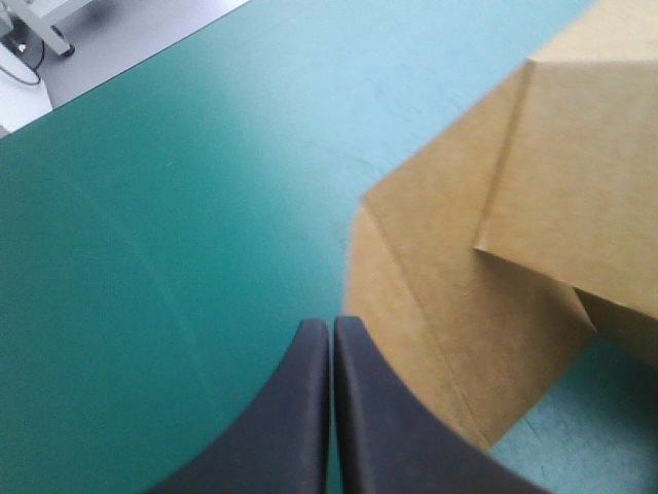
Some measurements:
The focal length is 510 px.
(1) Point (157, 281) and point (211, 32): which is further from the camera? Tell me briefly.
Solution: Point (211, 32) is further away.
(2) Figure out whether point (532, 461) or point (39, 401) is nearer the camera. Tell me briefly.
Solution: Point (532, 461) is closest.
(3) Estimate how far point (157, 281) lies from point (143, 119) in the physical scene. Tell me briefly.
Solution: Approximately 18.3 cm.
